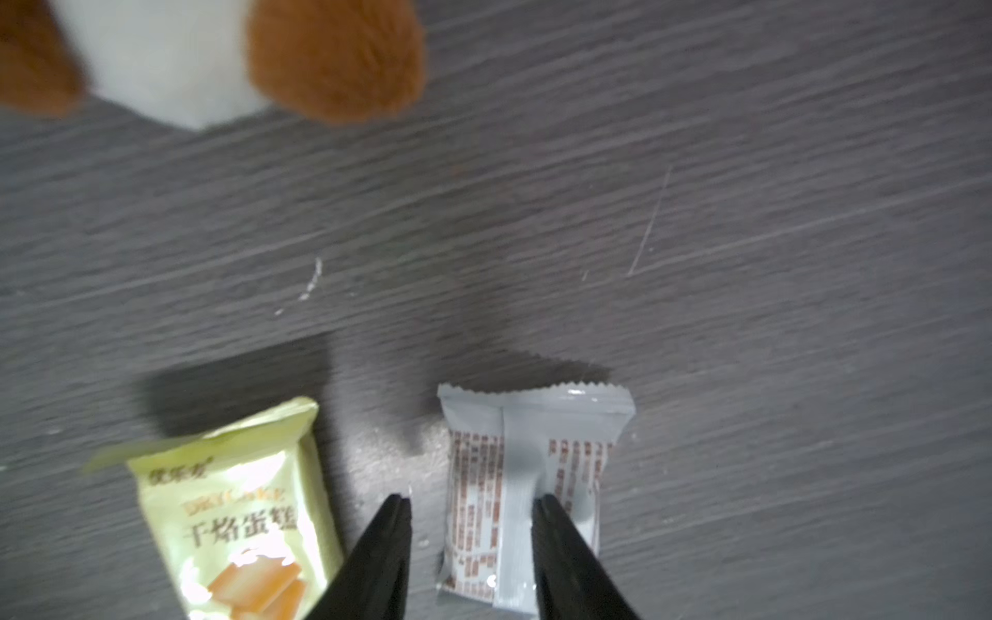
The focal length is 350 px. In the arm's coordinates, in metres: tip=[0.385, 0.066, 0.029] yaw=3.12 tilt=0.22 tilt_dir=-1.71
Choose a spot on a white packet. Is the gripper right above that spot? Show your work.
White packet: at (532, 442)
Where the gripper would land: (484, 500)
Gap right in the image ≈ 0.013 m
Gap up in the image ≈ 0.017 m
Image right, in the arm's axes = (cos(yaw), sin(yaw)) = (cos(3.12), sin(3.12)) = (-1.000, 0.022)
Image up, in the arm's axes = (-sin(yaw), cos(yaw)) = (-0.022, -1.000)
Move = gap right × image right + gap up × image up = 0.013 × (-1.000, 0.022) + 0.017 × (-0.022, -1.000) = (-0.013, -0.017) m
Target = tip + move = (0.385, 0.066) + (-0.013, -0.017) = (0.372, 0.049) m
Length of the move = √((-0.013)² + (-0.017)²) = 0.021 m
Lined up (within 0.02 m)? 0.021 ≥ 0.02, so no
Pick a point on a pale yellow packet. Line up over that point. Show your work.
Pale yellow packet: at (232, 496)
Where the gripper would land: (484, 500)
Gap right in the image ≈ -0.069 m
Gap up in the image ≈ 0.003 m
Image right, in the arm's axes = (cos(yaw), sin(yaw)) = (cos(3.12), sin(3.12)) = (-1.000, 0.022)
Image up, in the arm's axes = (-sin(yaw), cos(yaw)) = (-0.022, -1.000)
Move = gap right × image right + gap up × image up = -0.069 × (-1.000, 0.022) + 0.003 × (-0.022, -1.000) = (0.069, -0.005) m
Target = tip + move = (0.385, 0.066) + (0.069, -0.005) = (0.454, 0.061) m
Length of the move = √(0.069² + (-0.005)²) = 0.069 m
Lined up to begin with (within 0.02 m)? 0.069 ≥ 0.02, so no
